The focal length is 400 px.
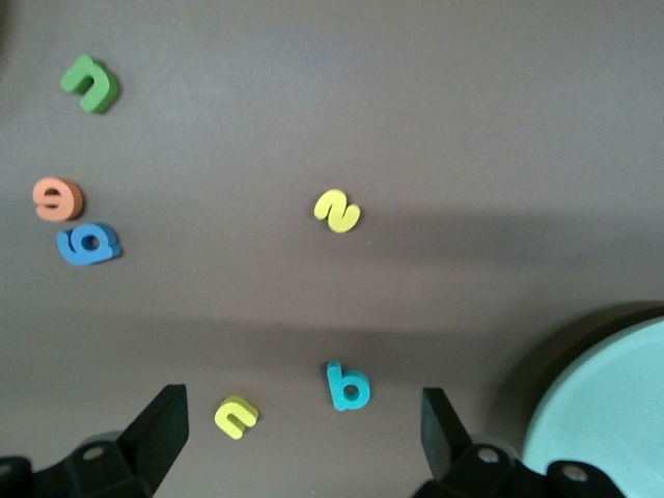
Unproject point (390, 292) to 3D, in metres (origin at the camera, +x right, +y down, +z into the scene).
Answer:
(0.034, 0.025, 0.246)

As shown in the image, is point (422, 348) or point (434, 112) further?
point (422, 348)

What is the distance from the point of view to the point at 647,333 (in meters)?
0.227

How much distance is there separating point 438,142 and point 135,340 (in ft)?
0.747

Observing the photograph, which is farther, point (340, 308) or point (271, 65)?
point (340, 308)

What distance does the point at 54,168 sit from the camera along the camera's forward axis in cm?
24.1

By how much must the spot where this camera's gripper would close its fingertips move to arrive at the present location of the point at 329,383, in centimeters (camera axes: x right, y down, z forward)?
(0.7, 2.7, 9.8)

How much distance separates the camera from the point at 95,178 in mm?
241

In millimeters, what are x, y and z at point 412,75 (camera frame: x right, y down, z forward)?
(43, -96, 219)

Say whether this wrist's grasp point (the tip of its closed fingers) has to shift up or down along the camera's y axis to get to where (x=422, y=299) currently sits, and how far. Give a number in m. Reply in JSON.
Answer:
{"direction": "up", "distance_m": 0.030}

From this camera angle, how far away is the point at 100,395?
27.4 centimetres

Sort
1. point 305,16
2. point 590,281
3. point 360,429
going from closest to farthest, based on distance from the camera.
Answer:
point 305,16, point 590,281, point 360,429

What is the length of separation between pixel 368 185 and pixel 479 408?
0.161 metres

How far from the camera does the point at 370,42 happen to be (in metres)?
0.216

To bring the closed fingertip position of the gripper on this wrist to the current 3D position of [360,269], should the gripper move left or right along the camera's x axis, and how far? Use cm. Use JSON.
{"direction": "right", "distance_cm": 2.7}

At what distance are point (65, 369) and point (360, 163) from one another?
241 millimetres

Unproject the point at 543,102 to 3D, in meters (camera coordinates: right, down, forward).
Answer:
(0.114, -0.081, 0.218)

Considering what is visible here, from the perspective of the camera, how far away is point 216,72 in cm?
22.4

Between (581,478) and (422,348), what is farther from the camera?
(422,348)

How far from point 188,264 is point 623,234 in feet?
0.851

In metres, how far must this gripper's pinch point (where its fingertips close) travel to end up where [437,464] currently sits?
0.058

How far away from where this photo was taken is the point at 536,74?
0.215 metres

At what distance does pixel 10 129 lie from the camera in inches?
9.35

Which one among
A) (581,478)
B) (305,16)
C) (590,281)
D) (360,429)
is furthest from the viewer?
(360,429)

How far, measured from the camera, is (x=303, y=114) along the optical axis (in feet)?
0.743

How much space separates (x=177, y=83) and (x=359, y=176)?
0.116 m

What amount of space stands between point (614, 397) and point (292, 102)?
265 millimetres
